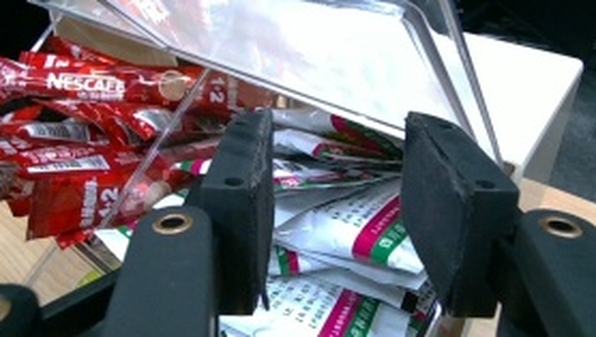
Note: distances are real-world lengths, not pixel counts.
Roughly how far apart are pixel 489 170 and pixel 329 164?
109mm

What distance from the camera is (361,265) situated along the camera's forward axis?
156 millimetres

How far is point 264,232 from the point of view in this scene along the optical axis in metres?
0.086

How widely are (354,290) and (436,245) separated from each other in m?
0.088

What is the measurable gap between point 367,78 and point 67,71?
158mm

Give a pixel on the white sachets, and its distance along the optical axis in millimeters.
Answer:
[352, 273], 170 millimeters

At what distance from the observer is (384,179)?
187mm

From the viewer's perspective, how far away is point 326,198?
0.172m

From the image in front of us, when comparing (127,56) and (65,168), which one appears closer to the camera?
(65,168)

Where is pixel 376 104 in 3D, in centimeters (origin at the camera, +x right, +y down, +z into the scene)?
(2.6, -2.2, 15.5)

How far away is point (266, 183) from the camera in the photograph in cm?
8.8

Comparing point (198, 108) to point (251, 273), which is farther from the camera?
point (198, 108)

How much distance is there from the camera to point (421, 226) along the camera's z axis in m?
0.095

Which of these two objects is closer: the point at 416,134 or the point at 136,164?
the point at 416,134

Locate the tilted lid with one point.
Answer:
(277,18)

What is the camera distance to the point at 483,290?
0.080 meters

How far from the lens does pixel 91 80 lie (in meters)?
0.227

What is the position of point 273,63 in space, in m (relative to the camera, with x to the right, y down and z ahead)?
(-0.009, -0.041, 0.177)

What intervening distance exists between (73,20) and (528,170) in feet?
0.775
